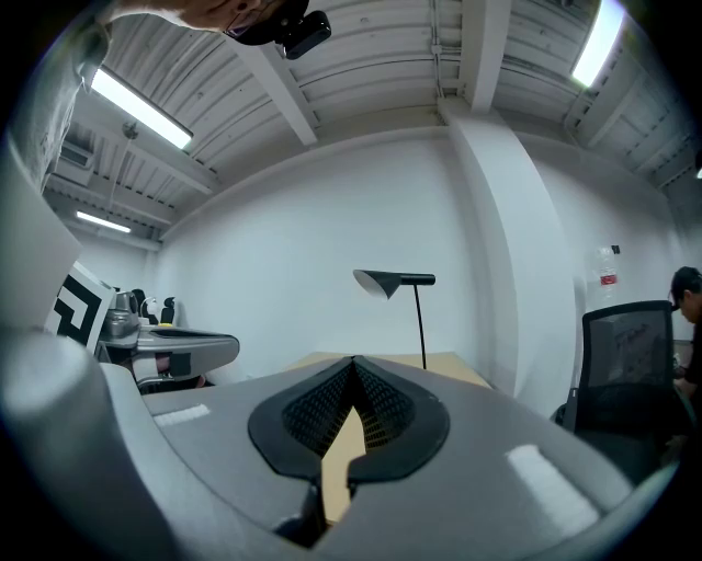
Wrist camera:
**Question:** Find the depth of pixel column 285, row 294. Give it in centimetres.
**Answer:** Depth: 138.3 centimetres.

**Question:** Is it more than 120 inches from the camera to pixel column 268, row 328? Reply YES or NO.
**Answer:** NO

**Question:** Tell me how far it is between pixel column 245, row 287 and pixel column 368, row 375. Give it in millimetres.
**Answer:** The distance is about 1854 millimetres.

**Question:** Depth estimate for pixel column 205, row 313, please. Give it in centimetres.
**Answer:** Depth: 174.5 centimetres.

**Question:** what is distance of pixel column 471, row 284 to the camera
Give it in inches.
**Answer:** About 38.7 inches from the camera.

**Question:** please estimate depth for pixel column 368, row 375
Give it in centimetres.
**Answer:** Close to 8.7 centimetres.

